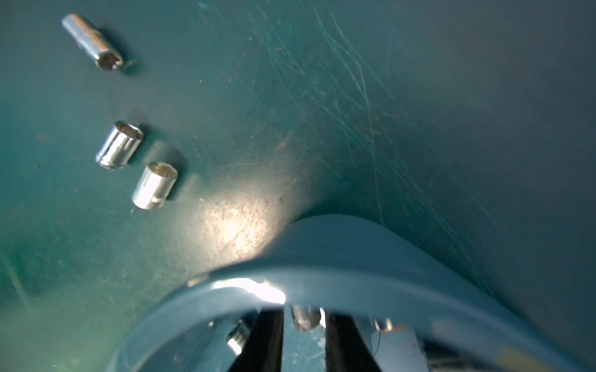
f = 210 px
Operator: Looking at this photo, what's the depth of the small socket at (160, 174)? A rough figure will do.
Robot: 10 cm
